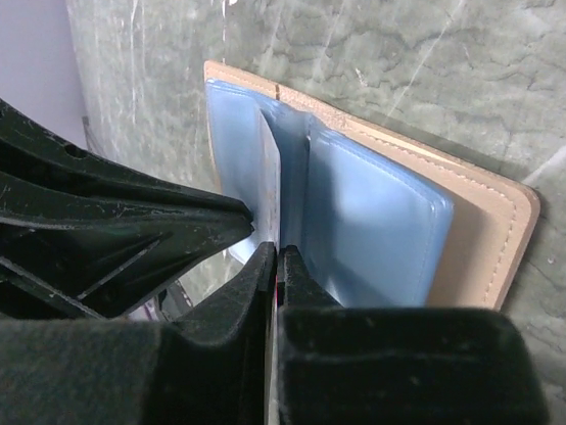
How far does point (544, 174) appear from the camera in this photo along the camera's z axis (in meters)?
0.082

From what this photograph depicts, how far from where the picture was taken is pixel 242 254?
22.1cm

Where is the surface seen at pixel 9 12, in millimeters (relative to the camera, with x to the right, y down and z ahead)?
(-371, -271, 545)

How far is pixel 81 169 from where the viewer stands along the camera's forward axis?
170 millimetres

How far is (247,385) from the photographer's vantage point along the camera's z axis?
0.057 meters

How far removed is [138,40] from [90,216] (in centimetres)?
20.2

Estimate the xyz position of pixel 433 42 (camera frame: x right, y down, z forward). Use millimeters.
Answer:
(37, -42, 96)

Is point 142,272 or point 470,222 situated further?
point 142,272

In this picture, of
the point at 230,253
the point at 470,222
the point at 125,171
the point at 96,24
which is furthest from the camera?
the point at 96,24

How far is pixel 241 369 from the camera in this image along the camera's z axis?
0.165ft

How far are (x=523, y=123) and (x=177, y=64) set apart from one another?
0.214 meters

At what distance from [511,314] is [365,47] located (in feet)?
0.268

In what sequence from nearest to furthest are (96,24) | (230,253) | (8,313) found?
(8,313) → (230,253) → (96,24)

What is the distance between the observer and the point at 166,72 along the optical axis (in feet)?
0.878

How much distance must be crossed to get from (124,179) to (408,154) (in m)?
0.126

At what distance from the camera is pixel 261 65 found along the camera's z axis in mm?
165

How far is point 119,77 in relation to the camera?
0.391 metres

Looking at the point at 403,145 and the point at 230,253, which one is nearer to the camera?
the point at 403,145

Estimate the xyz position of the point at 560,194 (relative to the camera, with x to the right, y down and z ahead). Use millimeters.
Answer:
(57, -4, 80)

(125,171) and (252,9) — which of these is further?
(125,171)

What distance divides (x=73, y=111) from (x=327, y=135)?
0.652 m

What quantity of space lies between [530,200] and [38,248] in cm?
17.2

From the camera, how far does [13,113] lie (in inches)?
6.50
